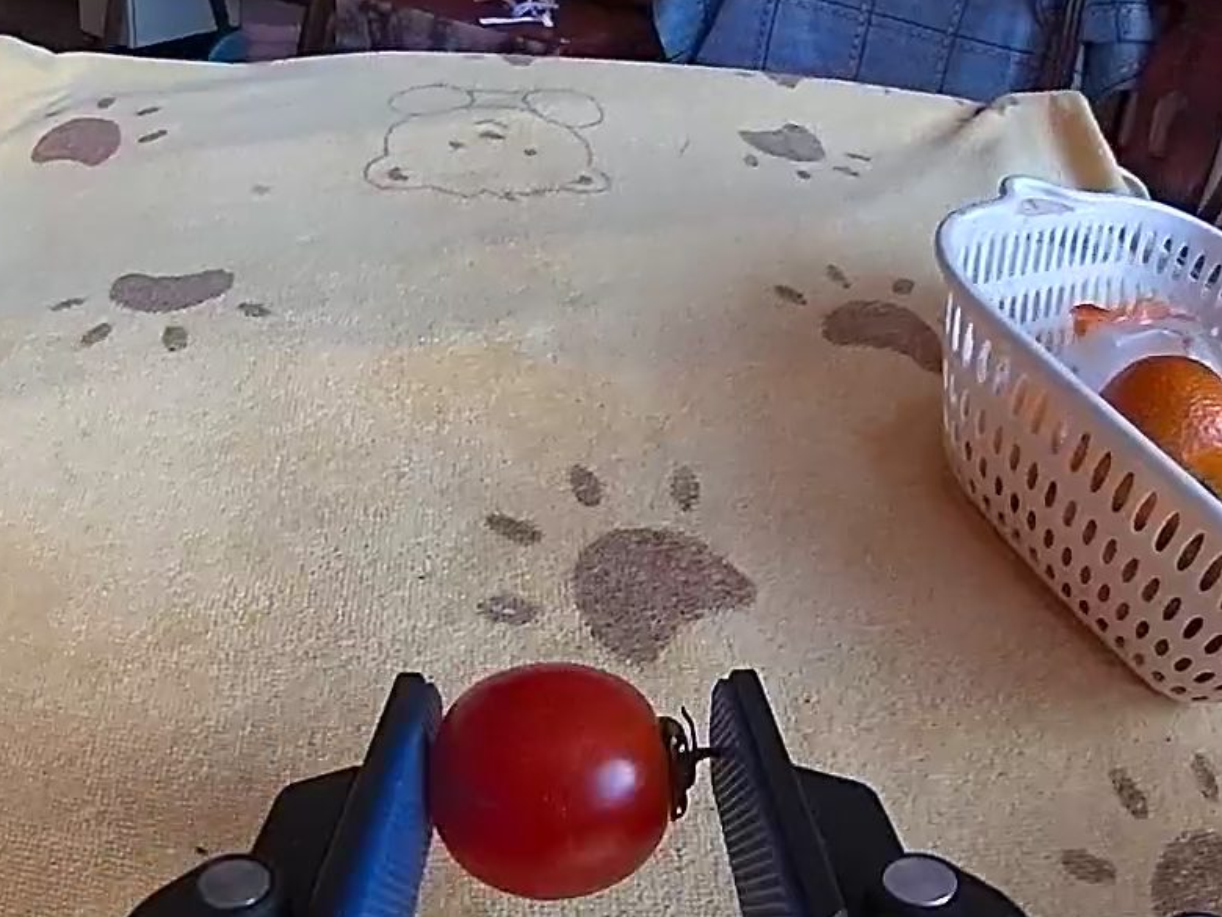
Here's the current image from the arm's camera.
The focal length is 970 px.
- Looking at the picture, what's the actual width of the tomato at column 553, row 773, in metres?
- 0.029 metres
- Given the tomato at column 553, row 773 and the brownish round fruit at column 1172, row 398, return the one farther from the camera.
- The brownish round fruit
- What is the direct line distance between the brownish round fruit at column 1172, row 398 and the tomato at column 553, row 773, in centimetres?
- 16.3 centimetres
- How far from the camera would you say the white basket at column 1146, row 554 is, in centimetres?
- 18.9 centimetres
